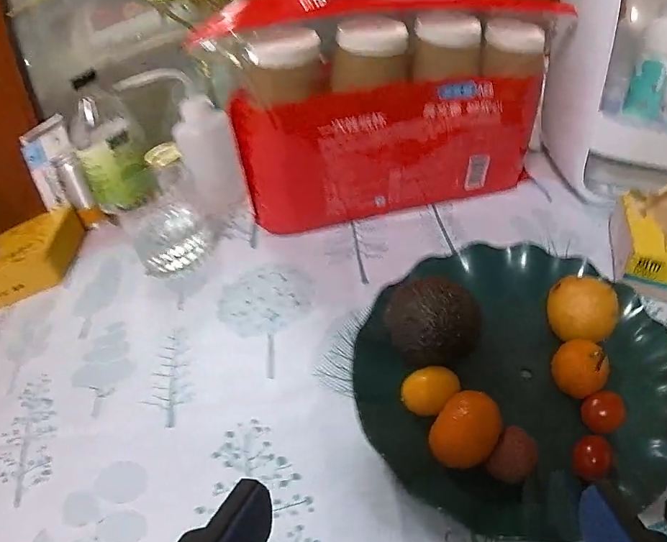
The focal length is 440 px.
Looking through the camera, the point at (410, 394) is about 10 in away.
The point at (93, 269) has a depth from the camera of 18 in.
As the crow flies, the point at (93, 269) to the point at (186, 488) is 12 in.
